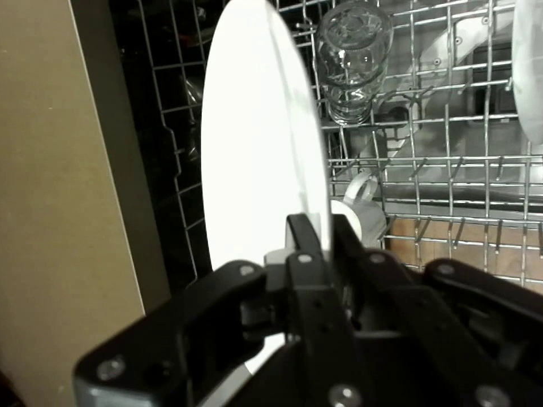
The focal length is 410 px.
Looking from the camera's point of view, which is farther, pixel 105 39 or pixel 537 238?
pixel 537 238

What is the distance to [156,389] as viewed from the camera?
8.4cm

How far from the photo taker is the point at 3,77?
0.429 m

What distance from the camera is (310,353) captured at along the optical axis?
0.080 metres

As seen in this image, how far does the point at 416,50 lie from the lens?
0.537 m

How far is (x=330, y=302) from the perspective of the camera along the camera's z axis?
0.328ft

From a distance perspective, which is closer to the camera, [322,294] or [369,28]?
[322,294]

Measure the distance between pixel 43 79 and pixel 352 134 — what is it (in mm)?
388

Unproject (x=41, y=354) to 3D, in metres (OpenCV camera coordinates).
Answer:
(-0.354, 0.232, 0.616)

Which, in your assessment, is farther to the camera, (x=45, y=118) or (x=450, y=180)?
(x=450, y=180)

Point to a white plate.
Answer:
[257, 130]

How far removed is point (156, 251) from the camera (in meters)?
0.437

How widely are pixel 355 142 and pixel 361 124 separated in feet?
0.164

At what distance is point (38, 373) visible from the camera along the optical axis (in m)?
0.648

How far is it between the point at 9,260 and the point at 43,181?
0.650ft

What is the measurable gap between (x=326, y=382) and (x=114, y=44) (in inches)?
15.04

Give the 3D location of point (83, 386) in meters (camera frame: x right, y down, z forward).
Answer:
(-0.036, 0.035, 0.076)

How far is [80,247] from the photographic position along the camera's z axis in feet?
1.485
